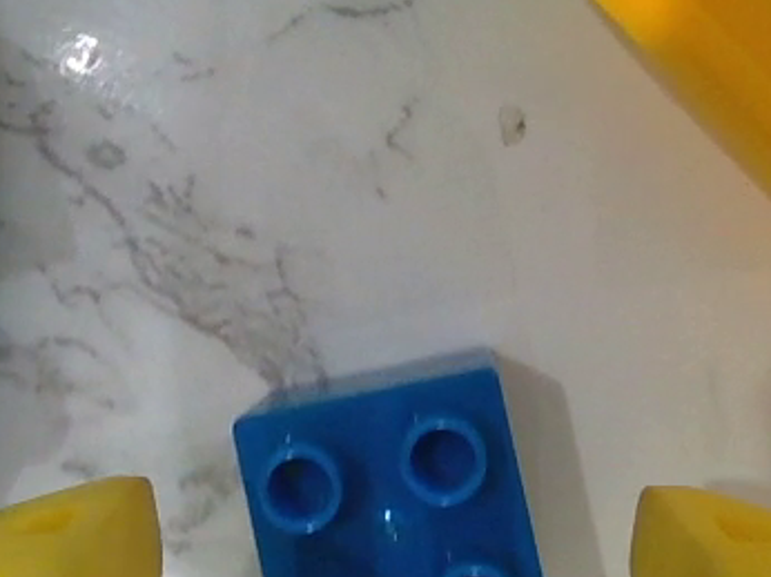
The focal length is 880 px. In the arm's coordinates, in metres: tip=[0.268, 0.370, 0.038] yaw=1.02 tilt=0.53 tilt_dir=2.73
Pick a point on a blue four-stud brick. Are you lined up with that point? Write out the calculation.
Blue four-stud brick: at (393, 540)
Where the gripper would land: (400, 518)
Gap right in the image ≈ 0.000 m
Gap up in the image ≈ -0.002 m
Image right, in the arm's axes = (cos(yaw), sin(yaw)) = (cos(1.02), sin(1.02)) = (0.523, 0.852)
Image up, in the arm's axes = (-sin(yaw), cos(yaw)) = (-0.852, 0.523)
Move = gap right × image right + gap up × image up = 0.000 × (0.523, 0.852) + (-0.002) × (-0.852, 0.523) = (0.002, -0.001) m
Goal = tip + move = (0.268, 0.370) + (0.002, -0.001) = (0.270, 0.369) m
Distance to move = √(0.002² + (-0.001)²) = 0.002 m
Lined up (within 0.02 m)? 0.002 < 0.02, so yes
